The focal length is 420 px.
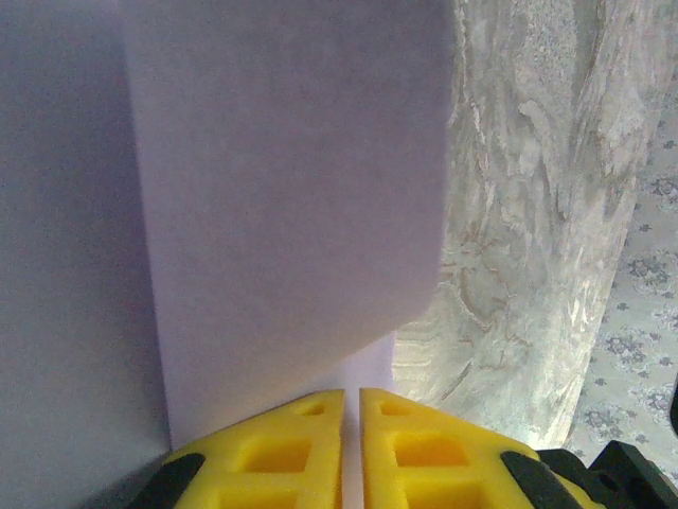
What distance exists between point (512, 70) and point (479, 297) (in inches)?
3.13

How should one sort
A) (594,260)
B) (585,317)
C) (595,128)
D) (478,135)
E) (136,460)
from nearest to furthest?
(136,460) → (478,135) → (595,128) → (594,260) → (585,317)

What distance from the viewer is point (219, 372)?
0.226ft

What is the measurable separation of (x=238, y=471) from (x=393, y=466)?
23 millimetres

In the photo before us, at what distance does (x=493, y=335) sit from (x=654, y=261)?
0.54 meters

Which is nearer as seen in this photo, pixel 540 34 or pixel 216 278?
pixel 216 278

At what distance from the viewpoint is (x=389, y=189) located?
9.4 cm

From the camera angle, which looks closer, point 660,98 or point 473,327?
point 473,327

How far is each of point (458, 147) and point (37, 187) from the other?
99 mm

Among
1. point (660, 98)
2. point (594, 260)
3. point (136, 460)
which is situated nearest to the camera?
point (136, 460)

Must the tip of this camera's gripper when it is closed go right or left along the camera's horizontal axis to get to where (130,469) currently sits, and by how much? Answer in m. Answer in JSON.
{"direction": "left", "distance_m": 0.033}

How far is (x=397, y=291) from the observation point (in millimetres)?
108

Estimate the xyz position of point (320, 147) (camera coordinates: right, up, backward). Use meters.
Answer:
(-0.004, 0.019, -0.075)

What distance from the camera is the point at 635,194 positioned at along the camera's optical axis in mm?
478

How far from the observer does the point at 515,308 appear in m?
0.20

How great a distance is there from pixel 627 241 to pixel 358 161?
0.65 metres

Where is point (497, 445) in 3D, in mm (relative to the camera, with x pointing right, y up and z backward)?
(24, -30, -65)

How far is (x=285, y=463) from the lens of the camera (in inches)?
2.80

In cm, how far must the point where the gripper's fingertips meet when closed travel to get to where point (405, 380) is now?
3.7

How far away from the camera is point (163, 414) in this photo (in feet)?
0.20

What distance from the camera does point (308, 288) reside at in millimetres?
81

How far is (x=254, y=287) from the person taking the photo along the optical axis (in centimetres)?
7.1

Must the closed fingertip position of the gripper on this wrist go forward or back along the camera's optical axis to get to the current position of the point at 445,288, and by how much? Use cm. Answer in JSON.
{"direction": "forward", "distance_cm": 3.9}

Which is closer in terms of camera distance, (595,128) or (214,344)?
(214,344)

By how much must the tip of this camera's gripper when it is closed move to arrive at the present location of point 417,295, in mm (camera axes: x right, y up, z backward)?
(20, 24, -25)

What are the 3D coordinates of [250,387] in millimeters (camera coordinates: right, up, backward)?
(-17, -24, -75)

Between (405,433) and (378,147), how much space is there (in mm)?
56
